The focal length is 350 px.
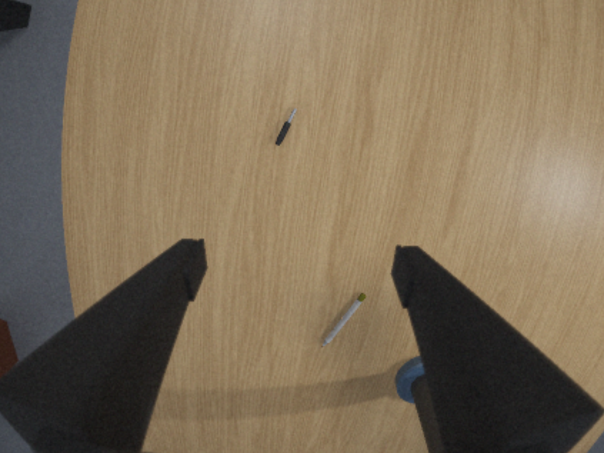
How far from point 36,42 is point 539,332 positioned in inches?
77.74

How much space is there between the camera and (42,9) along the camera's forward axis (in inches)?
42.08

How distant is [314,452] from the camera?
1.798ft

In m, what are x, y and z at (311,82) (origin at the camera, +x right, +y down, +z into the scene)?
(0.011, -0.158, 0.365)

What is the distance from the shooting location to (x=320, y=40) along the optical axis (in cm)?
35.0

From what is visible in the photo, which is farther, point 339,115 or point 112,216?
point 112,216

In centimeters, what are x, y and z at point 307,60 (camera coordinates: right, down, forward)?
(0.6, -18.1, 35.7)

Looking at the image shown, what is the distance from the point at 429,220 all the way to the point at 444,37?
219mm

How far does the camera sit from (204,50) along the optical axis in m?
0.36

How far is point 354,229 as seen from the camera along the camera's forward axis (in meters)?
0.41

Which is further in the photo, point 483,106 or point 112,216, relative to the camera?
point 112,216

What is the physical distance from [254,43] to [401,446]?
0.67 meters

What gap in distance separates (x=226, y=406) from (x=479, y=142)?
53.4cm

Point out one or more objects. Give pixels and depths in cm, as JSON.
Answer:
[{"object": "plug", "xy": [284, 127], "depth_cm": 37.4}, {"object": "pen", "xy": [344, 319], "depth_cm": 44.5}]

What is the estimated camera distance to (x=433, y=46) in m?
0.34

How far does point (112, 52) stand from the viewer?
357 mm

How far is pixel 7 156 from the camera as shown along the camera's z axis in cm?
128.7
